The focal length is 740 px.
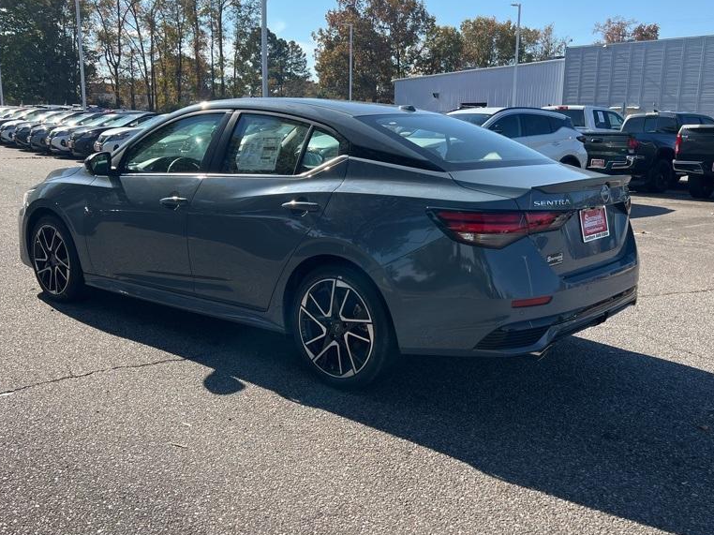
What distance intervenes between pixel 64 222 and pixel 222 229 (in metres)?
1.84

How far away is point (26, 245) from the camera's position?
623cm

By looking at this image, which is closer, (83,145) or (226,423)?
(226,423)

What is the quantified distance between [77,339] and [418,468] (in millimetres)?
2915

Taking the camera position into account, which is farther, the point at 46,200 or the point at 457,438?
the point at 46,200

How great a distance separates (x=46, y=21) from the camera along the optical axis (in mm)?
75177

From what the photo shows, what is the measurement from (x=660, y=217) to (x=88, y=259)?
9923 millimetres

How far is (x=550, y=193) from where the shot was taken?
3.80 m

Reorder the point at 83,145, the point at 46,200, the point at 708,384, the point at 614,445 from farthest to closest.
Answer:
the point at 83,145 > the point at 46,200 > the point at 708,384 > the point at 614,445

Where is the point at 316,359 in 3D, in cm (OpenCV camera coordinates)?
(-24, 54, 435)

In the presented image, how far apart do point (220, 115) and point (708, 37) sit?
104 ft

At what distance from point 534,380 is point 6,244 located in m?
6.82

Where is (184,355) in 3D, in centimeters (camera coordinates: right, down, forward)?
(-114, 58, 493)

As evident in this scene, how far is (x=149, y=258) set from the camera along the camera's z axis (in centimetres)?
517

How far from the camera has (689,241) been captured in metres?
9.85

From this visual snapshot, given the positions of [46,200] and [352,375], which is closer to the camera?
[352,375]

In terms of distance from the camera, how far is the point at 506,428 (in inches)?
149

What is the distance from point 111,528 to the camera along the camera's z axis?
2918 mm

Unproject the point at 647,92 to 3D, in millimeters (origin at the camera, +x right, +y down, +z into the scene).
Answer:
(13424, -8086, 33549)

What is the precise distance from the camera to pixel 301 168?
4.44 metres

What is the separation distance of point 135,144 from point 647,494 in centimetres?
412

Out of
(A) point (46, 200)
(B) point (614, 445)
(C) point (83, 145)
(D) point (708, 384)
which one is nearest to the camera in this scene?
(B) point (614, 445)

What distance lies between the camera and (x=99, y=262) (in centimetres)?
558
